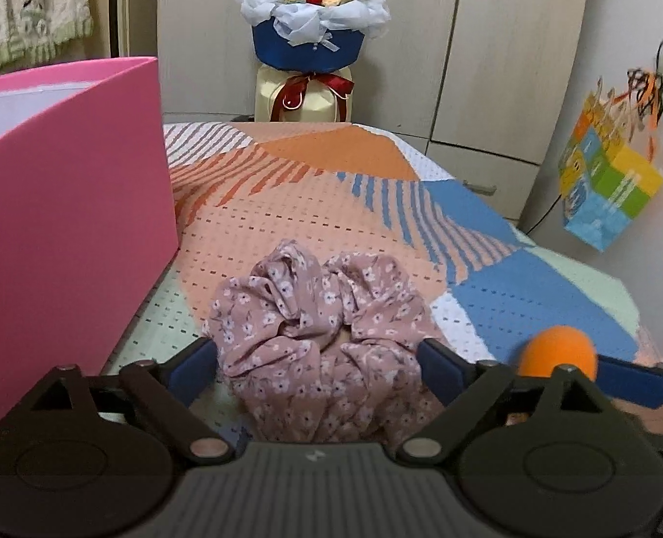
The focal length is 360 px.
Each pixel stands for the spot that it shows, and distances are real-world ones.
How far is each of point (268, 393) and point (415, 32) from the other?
0.82 metres

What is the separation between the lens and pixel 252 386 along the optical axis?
0.13m

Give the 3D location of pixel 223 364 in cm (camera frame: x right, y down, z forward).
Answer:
(-4.2, 3.8, 13.5)

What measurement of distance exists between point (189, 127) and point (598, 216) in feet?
2.09

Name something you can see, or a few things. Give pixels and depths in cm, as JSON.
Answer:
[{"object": "pink floral scrunchie", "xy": [317, 343], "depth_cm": 13.5}, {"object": "pink box", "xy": [42, 231], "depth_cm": 8.6}]

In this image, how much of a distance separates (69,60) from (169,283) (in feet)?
3.45

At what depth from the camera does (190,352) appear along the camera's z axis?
114mm

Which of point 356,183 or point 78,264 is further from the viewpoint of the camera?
point 356,183

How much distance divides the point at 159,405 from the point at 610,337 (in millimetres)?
263

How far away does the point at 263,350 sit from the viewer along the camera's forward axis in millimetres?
132

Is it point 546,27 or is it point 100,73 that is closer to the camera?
point 100,73

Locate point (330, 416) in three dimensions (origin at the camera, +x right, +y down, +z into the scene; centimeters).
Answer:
(0.0, 5.1, 11.8)

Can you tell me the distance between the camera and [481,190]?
0.93 meters

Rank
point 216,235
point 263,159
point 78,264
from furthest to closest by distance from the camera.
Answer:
point 263,159 > point 216,235 > point 78,264

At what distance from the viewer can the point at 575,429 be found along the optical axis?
0.193ft

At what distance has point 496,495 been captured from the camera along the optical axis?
4.7 centimetres

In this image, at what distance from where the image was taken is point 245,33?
685 mm

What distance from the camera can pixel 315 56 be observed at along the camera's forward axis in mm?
521
